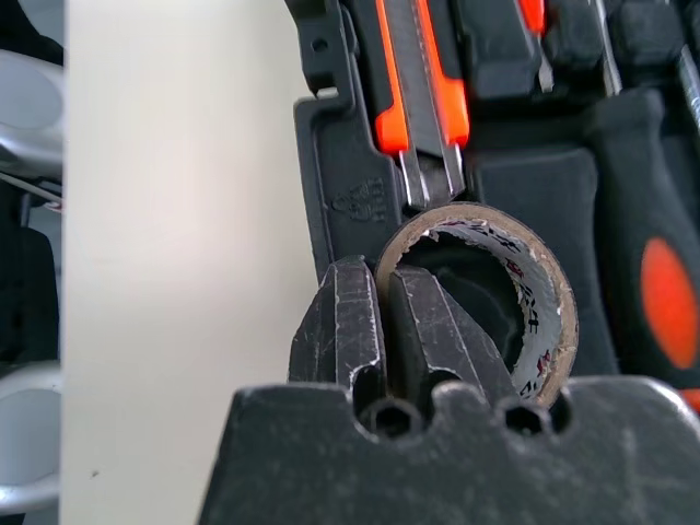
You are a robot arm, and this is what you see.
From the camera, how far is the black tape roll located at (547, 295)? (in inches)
Close to 3.9 in.
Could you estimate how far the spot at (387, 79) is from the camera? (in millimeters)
Looks like 129 mm.
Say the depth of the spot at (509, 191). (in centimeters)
That's 12.2 cm.
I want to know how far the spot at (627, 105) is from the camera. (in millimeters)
I'd say 122 mm.
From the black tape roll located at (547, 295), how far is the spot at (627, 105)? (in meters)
Straight line: 0.067 m.
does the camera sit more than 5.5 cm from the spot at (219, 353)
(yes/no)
yes
